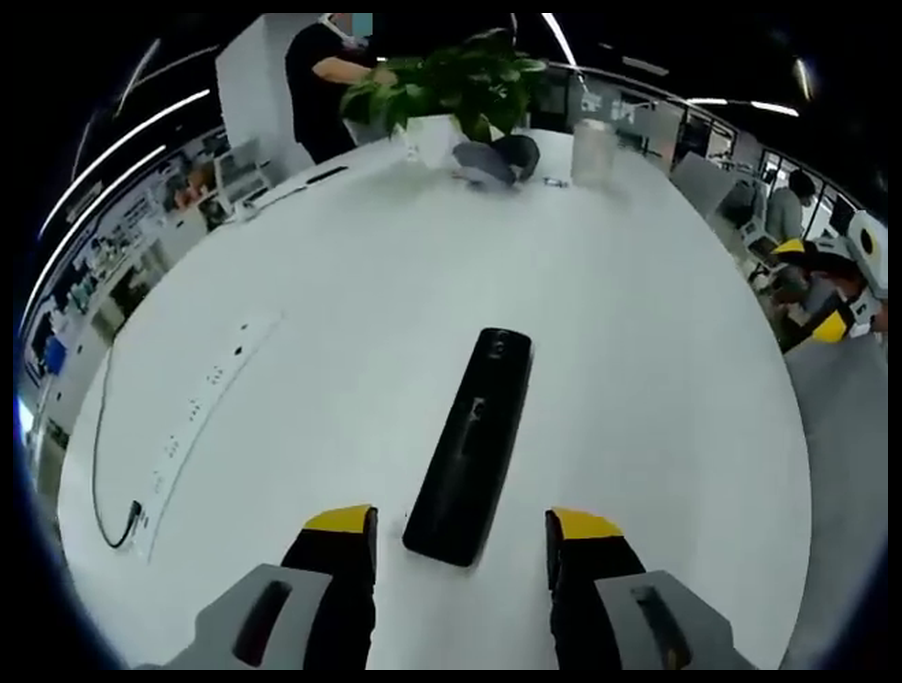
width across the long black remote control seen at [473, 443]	4 cm
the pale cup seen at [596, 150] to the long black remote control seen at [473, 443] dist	53 cm
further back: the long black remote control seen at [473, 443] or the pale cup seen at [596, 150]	The pale cup
